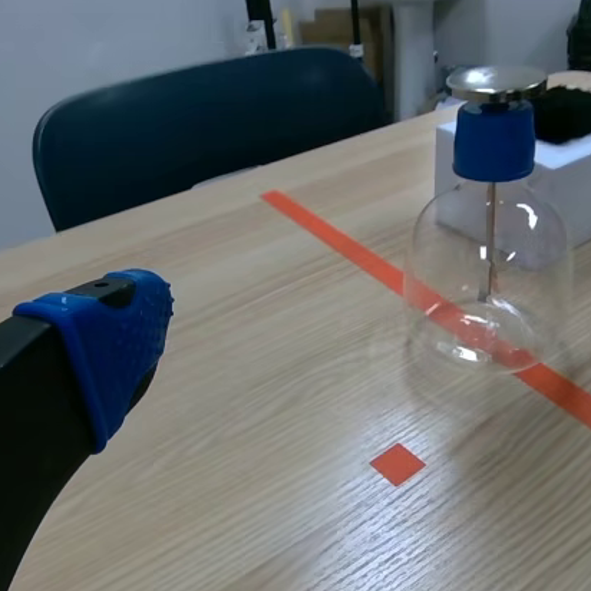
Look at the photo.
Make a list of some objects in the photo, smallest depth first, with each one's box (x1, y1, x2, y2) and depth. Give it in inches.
1. clear glass bottle: [405, 67, 572, 373]; 11.2 in
2. dark blue chair: [33, 47, 387, 231]; 23.7 in
3. cardboard box: [298, 9, 384, 83]; 90.4 in

